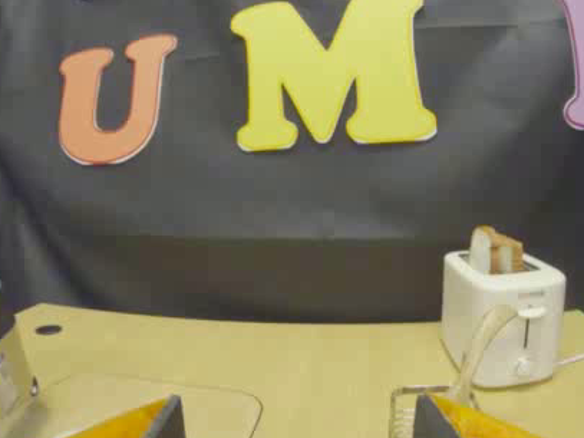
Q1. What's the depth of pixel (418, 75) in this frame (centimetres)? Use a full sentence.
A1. The camera sees pixel (418, 75) at a depth of 48.5 centimetres.

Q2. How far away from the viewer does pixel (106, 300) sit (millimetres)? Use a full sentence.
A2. From where the picture was taken, pixel (106, 300) is about 692 millimetres away.

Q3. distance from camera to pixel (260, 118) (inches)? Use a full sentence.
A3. The depth of pixel (260, 118) is 22.2 inches.

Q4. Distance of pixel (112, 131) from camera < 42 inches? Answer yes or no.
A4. yes

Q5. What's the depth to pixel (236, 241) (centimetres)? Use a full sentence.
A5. Pixel (236, 241) has a depth from the camera of 59.2 centimetres.

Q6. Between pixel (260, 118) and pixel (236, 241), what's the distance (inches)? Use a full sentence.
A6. The 3D distance between pixel (260, 118) and pixel (236, 241) comes to 7.2 inches.

